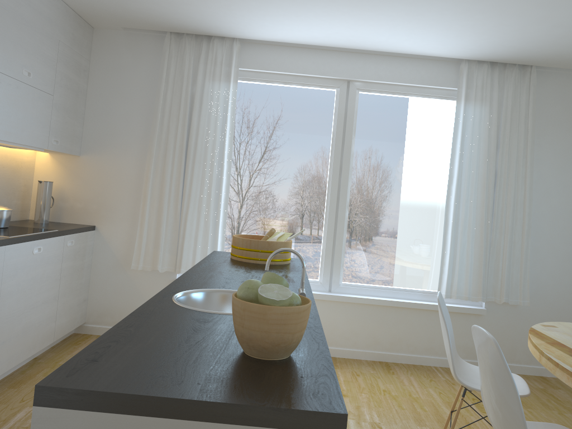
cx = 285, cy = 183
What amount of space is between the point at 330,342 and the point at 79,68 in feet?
10.5

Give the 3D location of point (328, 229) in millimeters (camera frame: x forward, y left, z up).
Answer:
(4433, -383, -412)

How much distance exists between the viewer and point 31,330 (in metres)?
3.38

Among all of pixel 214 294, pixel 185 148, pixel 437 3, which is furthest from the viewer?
pixel 185 148

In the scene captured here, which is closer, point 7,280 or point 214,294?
point 214,294

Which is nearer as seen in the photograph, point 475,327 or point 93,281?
point 475,327

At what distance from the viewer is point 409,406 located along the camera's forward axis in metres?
3.39

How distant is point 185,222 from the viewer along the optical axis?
425 cm

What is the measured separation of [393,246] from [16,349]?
3.04 metres

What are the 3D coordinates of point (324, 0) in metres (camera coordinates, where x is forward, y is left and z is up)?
(3.34, -0.26, 1.24)

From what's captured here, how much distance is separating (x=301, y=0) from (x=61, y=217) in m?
2.79

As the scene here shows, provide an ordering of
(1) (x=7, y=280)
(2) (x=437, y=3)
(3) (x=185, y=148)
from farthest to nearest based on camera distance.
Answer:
(3) (x=185, y=148), (2) (x=437, y=3), (1) (x=7, y=280)

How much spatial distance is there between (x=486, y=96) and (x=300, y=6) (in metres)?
1.93

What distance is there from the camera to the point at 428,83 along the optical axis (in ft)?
14.5

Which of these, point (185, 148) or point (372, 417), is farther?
point (185, 148)

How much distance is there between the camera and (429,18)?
3488 mm

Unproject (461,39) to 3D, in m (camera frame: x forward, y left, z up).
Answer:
(3.86, -1.37, 1.12)

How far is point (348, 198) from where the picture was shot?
4.46 metres

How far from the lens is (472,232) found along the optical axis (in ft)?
14.0

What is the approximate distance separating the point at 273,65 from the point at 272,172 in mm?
954

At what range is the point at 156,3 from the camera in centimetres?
369

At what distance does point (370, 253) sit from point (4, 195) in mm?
3098

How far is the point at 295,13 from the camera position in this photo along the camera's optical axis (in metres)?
3.63
